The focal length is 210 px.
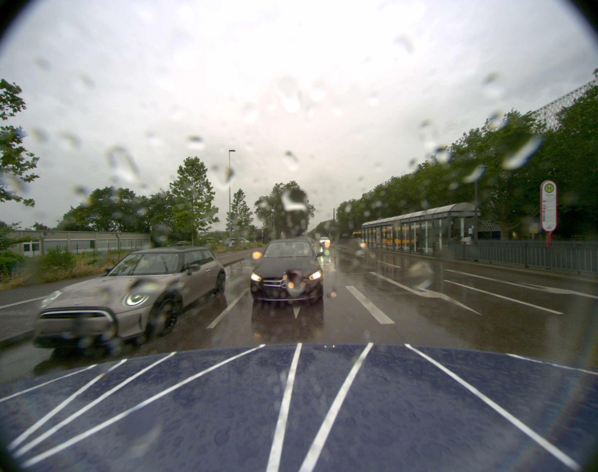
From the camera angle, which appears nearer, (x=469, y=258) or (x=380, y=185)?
(x=469, y=258)

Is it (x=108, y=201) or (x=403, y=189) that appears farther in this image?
(x=108, y=201)

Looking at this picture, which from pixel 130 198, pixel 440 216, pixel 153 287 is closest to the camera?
pixel 153 287

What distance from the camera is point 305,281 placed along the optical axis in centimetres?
469

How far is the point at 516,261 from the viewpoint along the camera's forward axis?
8110 millimetres

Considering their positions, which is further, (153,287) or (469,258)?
(469,258)

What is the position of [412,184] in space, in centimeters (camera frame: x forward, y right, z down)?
(4198, 2237, -1065)

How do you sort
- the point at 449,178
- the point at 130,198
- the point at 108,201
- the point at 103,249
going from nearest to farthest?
the point at 449,178
the point at 103,249
the point at 130,198
the point at 108,201

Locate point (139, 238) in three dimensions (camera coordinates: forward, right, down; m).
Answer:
(51.25, -39.18, 0.06)

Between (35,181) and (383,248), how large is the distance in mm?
22456

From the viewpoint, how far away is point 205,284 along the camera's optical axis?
499 centimetres

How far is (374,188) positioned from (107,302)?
247 feet

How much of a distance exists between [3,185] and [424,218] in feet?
63.9

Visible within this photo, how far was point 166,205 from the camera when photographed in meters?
61.6

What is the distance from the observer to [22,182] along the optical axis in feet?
23.8

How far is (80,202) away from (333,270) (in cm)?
7809

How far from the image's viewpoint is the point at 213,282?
218 inches

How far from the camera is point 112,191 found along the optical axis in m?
55.0

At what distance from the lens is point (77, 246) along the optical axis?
37.0m

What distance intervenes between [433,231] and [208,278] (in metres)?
13.3

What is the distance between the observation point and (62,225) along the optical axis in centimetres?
5593

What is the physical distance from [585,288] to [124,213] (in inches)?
3050

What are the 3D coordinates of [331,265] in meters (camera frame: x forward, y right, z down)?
(11.99, 1.81, 1.58)
